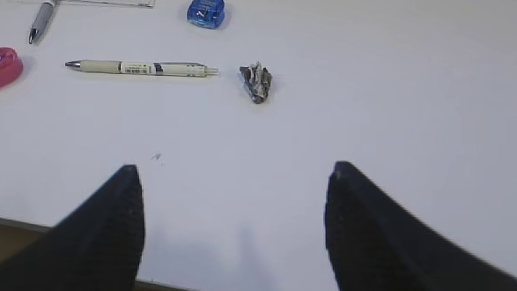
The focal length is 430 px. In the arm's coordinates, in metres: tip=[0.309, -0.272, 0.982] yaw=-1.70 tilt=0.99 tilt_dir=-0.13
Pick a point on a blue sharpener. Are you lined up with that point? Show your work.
Blue sharpener: pixel (206, 13)
Going straight down, the gripper lands at: (227, 285)
Error right in the picture ≈ -0.019 m
Error up in the picture ≈ 0.264 m
Picture right, in the arm's axes = (cos(yaw), sin(yaw)) = (cos(-1.70), sin(-1.70)) = (-0.129, -0.992)
Picture up, in the arm's axes = (-sin(yaw), cos(yaw)) = (0.992, -0.129)
Move = error right · picture right + error up · picture up = -0.019 · (-0.129, -0.992) + 0.264 · (0.992, -0.129) = (0.264, -0.015) m
Target = tip + move = (0.309, -0.272) + (0.264, -0.015) = (0.573, -0.287) m
Distance to move = √(0.264² + (-0.015)²) = 0.264 m
Lined up (within 0.02 m)? 0.264 ≥ 0.02, so no
